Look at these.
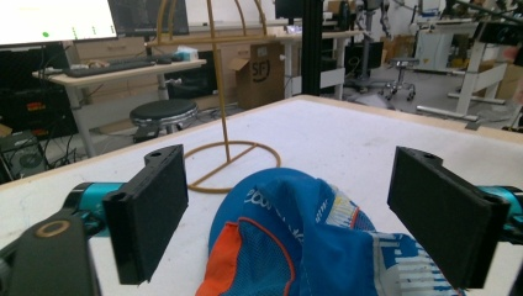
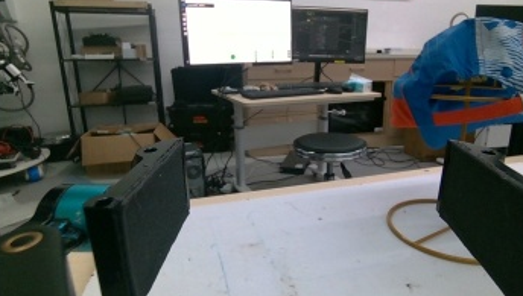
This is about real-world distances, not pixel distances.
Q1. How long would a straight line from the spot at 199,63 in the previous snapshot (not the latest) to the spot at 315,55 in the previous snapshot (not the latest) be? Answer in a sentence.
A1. The distance is about 0.70 m.

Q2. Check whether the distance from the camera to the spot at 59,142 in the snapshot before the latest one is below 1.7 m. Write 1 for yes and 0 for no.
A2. 0

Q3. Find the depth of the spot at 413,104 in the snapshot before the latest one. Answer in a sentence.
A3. It's 2.75 m away.

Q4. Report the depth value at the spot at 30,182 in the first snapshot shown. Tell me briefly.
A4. Maybe 0.38 m.

